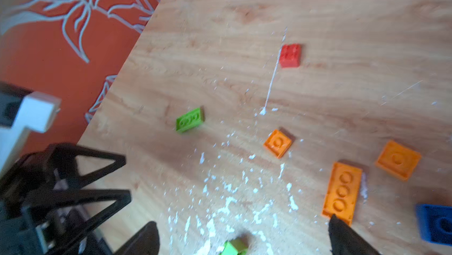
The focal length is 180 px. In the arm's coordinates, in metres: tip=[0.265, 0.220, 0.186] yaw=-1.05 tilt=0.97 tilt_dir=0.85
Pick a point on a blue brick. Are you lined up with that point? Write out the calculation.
Blue brick: pixel (444, 222)
Going straight down, the gripper lands at: (300, 222)
Error right in the image ≈ 0.137 m
Error up in the image ≈ 0.003 m
Image right, in the arm's axes = (cos(yaw), sin(yaw)) = (cos(-1.05), sin(-1.05)) = (0.498, -0.867)
Image up, in the arm's axes = (-sin(yaw), cos(yaw)) = (0.867, 0.498)
Move = error right × image right + error up × image up = 0.137 × (0.498, -0.867) + 0.003 × (0.867, 0.498) = (0.071, -0.117) m
Goal = tip + move = (0.265, 0.220) + (0.071, -0.117) = (0.336, 0.103) m
Distance to move = √(0.071² + (-0.117)²) = 0.137 m
Lined up (within 0.02 m)? 0.137 ≥ 0.02, so no
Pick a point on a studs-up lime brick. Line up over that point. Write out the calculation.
Studs-up lime brick: pixel (190, 120)
Going straight down, the gripper lands at: (300, 222)
Error right in the image ≈ -0.200 m
Error up in the image ≈ 0.174 m
Image right, in the arm's axes = (cos(yaw), sin(yaw)) = (cos(-1.05), sin(-1.05)) = (0.498, -0.867)
Image up, in the arm's axes = (-sin(yaw), cos(yaw)) = (0.867, 0.498)
Move = error right × image right + error up × image up = -0.200 × (0.498, -0.867) + 0.174 × (0.867, 0.498) = (0.051, 0.260) m
Goal = tip + move = (0.265, 0.220) + (0.051, 0.260) = (0.316, 0.480) m
Distance to move = √(0.051² + 0.260²) = 0.265 m
Lined up before the move (within 0.02 m)? 0.265 ≥ 0.02, so no
